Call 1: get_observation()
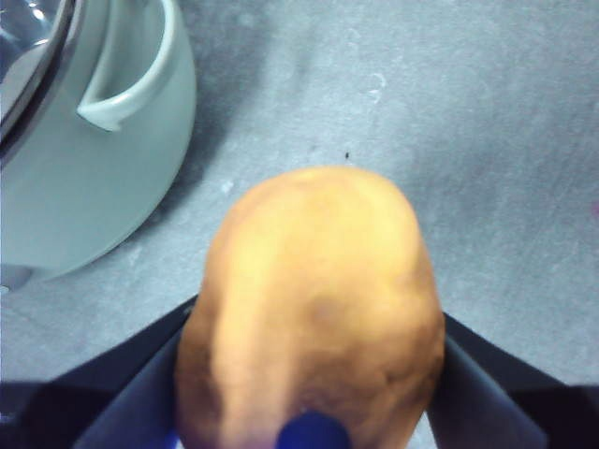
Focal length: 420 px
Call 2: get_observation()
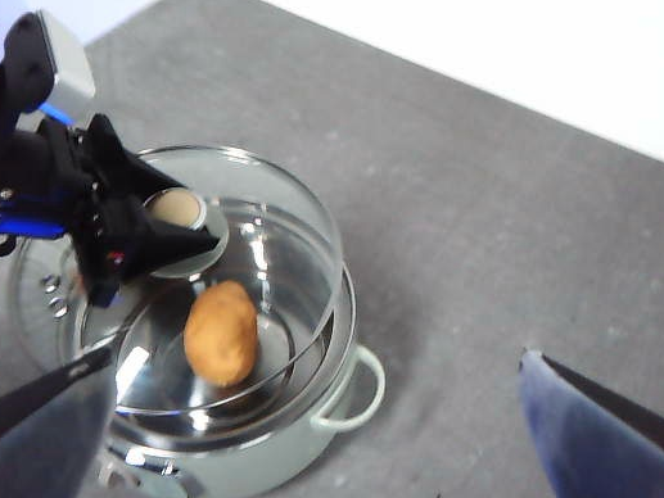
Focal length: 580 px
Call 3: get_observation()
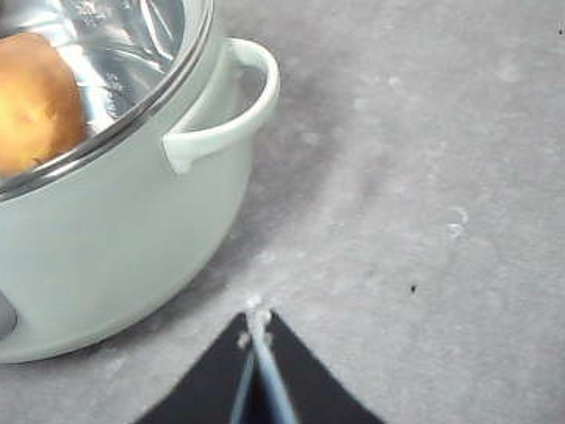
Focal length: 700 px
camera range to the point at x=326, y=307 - 38.0cm
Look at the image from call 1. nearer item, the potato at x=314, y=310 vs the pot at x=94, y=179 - the potato
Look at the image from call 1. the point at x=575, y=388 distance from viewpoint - 6.3cm
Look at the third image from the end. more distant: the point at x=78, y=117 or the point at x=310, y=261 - the point at x=78, y=117
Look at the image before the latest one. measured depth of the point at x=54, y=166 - 33.6cm
